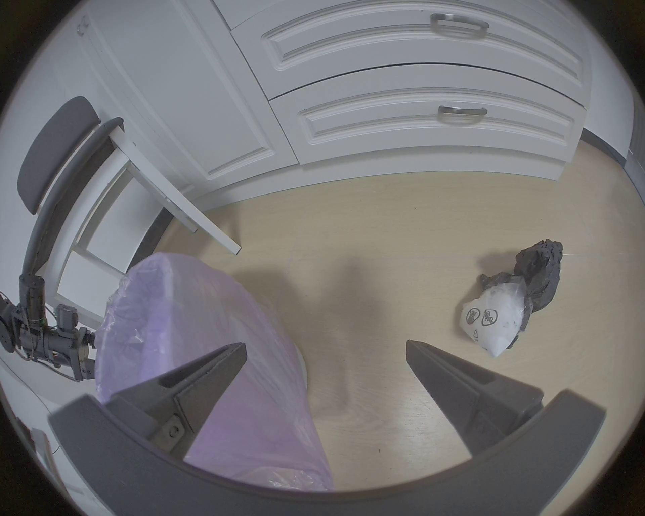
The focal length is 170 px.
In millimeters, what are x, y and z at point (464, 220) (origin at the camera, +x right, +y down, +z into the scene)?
(293, -80, 297)

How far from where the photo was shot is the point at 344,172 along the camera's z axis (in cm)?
45.3

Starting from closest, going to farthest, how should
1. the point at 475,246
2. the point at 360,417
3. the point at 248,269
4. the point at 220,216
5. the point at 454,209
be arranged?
the point at 360,417 < the point at 475,246 < the point at 454,209 < the point at 248,269 < the point at 220,216

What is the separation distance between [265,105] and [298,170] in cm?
19.8

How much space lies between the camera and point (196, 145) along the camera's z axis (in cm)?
39.8

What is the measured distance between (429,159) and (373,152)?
146mm

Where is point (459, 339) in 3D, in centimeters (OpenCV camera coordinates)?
(20.6, 12.1, 20.6)

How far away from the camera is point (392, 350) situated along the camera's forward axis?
23.5cm

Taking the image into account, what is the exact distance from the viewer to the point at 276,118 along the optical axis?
0.329 metres

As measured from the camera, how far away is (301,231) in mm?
425

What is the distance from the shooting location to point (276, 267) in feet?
1.287

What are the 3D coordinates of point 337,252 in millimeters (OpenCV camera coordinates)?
(30, -14, 360)

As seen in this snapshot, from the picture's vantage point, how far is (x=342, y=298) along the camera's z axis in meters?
0.306

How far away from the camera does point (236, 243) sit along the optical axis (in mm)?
495

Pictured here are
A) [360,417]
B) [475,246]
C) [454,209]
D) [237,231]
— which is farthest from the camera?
[237,231]

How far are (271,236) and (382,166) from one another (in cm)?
34.5

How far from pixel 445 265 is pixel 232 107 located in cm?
57.0

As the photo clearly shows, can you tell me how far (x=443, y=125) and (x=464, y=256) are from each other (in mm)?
281

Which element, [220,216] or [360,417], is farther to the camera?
[220,216]

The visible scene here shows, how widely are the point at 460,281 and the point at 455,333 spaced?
8.9cm

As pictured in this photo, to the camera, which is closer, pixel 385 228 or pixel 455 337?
pixel 455 337

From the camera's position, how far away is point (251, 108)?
306mm

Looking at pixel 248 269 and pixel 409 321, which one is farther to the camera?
pixel 248 269
